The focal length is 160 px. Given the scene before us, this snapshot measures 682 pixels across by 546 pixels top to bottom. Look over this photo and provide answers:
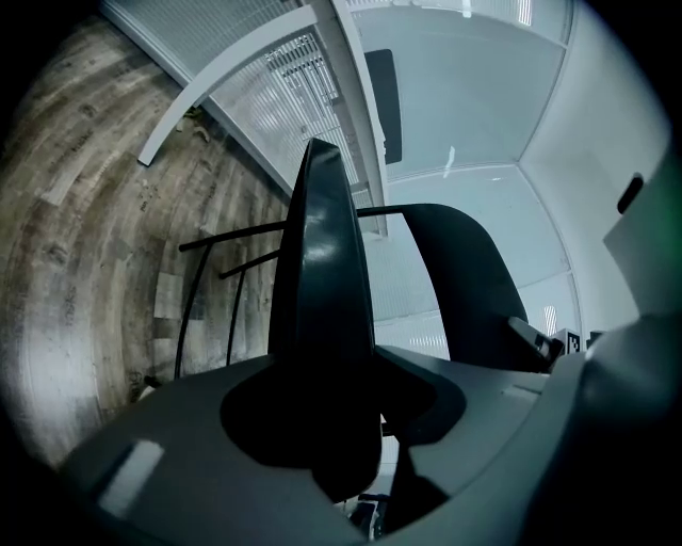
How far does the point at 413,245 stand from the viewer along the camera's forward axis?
112.6 cm

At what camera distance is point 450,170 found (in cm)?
115.3

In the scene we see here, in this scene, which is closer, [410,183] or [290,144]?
[290,144]

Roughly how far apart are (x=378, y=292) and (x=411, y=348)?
449 millimetres

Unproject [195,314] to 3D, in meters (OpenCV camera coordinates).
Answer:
(-0.520, 0.159, 0.457)

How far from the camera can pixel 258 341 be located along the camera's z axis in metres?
0.721

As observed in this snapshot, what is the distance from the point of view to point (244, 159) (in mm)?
822

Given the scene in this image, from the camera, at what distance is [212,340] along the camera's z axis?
19.51 inches

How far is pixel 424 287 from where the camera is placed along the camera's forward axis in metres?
1.037

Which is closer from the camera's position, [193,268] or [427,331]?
[193,268]

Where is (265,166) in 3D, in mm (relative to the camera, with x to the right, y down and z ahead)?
(-547, -780, 1021)

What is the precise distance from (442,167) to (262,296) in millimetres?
1770

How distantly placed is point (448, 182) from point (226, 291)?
177.3cm

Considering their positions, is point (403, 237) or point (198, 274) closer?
point (198, 274)

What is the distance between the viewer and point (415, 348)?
96.1 centimetres

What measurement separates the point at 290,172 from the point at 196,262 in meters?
1.046

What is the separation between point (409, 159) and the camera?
43.11 inches
